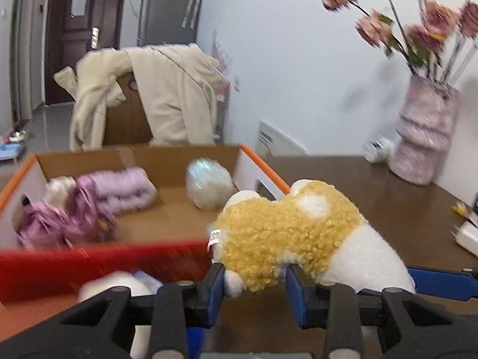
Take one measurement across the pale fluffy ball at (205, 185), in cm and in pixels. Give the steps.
Actual span ≈ 6.2 cm
Opposite edges: (192, 202), (222, 166)
Span in pixels = √((222 - 192)² + (202 - 166)²) = 47 px
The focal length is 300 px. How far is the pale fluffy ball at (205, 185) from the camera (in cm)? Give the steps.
Distance from the camera = focal length · actual span / span in pixels = 300 · 6.2 / 47 = 39.6 cm
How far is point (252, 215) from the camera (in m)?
0.16
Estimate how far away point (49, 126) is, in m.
2.73
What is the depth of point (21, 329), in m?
0.16
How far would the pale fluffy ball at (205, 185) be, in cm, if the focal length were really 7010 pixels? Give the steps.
Distance from the camera = focal length · actual span / span in pixels = 7010 · 6.2 / 47 = 924.7 cm
